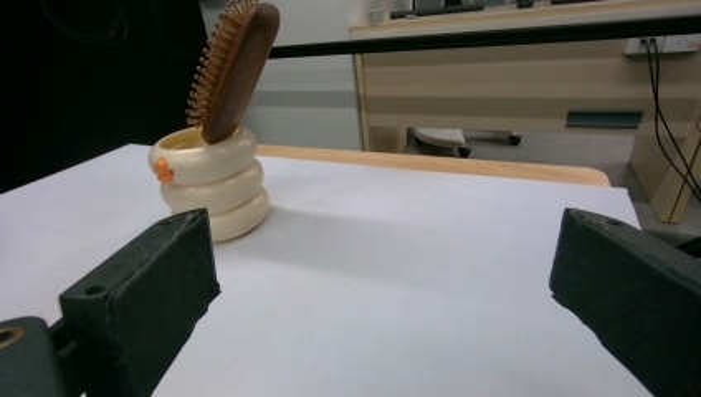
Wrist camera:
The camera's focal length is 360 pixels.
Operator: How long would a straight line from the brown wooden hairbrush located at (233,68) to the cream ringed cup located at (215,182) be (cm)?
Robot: 10.7 cm
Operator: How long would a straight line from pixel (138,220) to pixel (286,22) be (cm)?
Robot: 132.2 cm
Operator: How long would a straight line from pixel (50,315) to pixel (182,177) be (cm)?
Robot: 15.0 cm
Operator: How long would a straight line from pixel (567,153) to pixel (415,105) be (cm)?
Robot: 99.1 cm
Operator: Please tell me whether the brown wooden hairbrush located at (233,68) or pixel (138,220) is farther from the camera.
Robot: Pixel (138,220)
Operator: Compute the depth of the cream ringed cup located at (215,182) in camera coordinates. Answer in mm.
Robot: 333 mm
